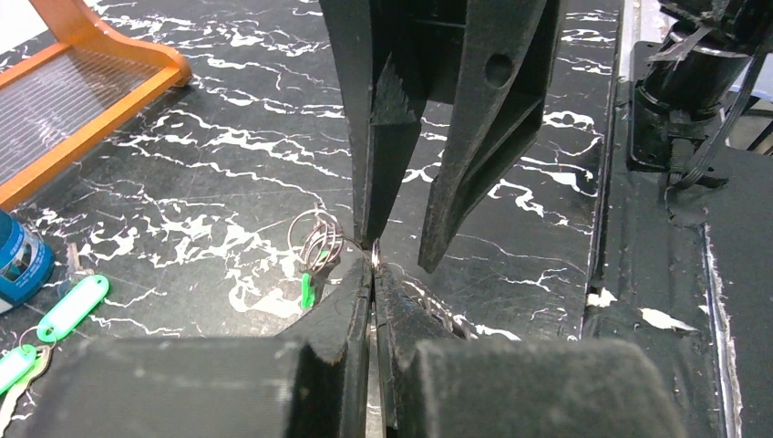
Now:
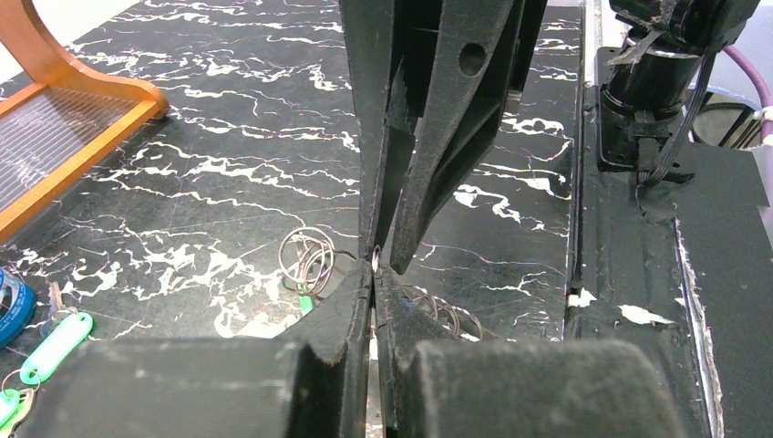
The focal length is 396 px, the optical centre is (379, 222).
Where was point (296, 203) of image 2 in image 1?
[316, 181]
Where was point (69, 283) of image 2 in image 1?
[87, 245]
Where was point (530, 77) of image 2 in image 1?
[561, 68]
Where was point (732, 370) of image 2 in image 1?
[755, 383]
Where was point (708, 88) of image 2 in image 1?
[754, 93]
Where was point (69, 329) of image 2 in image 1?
[86, 291]
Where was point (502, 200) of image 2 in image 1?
[526, 192]
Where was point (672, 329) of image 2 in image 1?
[693, 337]
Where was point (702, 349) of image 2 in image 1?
[724, 358]
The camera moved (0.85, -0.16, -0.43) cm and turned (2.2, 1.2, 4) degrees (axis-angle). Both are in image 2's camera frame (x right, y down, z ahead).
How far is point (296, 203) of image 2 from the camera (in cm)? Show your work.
Match in image 1: (316, 181)
Lens distortion: small
Without the rotation = (316, 181) rotated by (-2.2, -1.2, -4) degrees = (305, 201)
Disparity in x = 305 - 296 = 9 px, too small to triangulate
Depth by eye ~ 32.6 cm
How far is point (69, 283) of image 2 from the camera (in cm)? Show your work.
Match in image 1: (87, 245)
Lens distortion: small
Without the rotation = (87, 245) rotated by (-2.2, -1.2, -4) degrees = (76, 282)
Disparity in x = 76 - 69 = 7 px, too small to triangulate
Depth by eye ~ 29.1 cm
